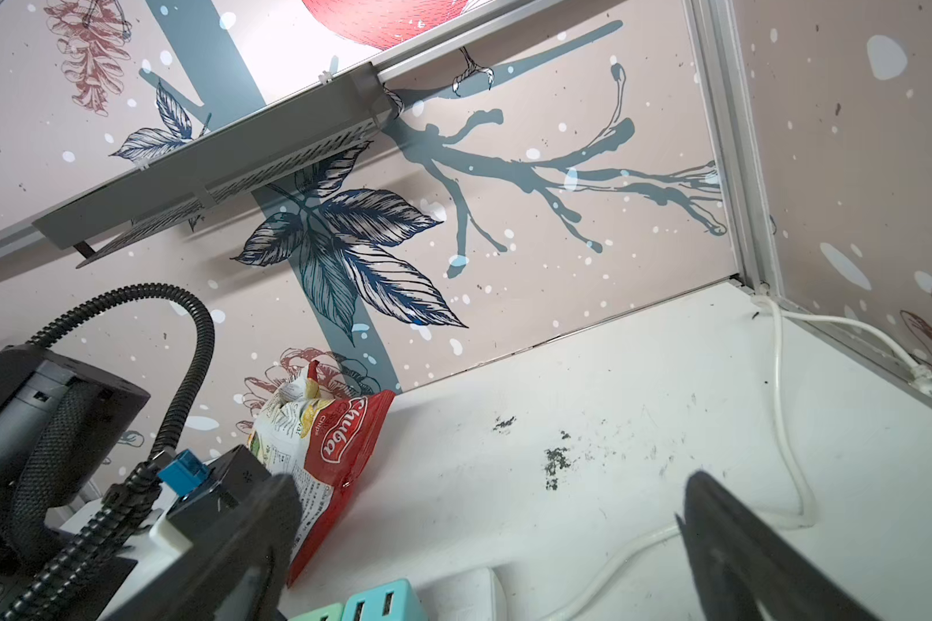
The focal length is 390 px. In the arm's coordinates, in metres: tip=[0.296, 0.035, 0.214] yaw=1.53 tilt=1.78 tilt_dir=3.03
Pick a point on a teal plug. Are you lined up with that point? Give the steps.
Teal plug: pixel (390, 598)
Going straight down, the gripper lands: below the image
Error right in the image ≈ -0.107 m
Error up in the image ≈ 0.099 m
Image right, in the arm's axes = (cos(yaw), sin(yaw)) = (cos(1.53), sin(1.53)) = (0.041, 0.999)
Image up, in the arm's axes = (-sin(yaw), cos(yaw)) = (-0.999, 0.041)
Move = error right × image right + error up × image up = -0.107 × (0.041, 0.999) + 0.099 × (-0.999, 0.041) = (-0.103, -0.103) m
New position = tip + move = (0.296, 0.035) + (-0.103, -0.103) = (0.193, -0.068) m
Length of the move = √((-0.103)² + (-0.103)²) = 0.146 m
Lined up (within 0.02 m)? 0.146 ≥ 0.02, so no
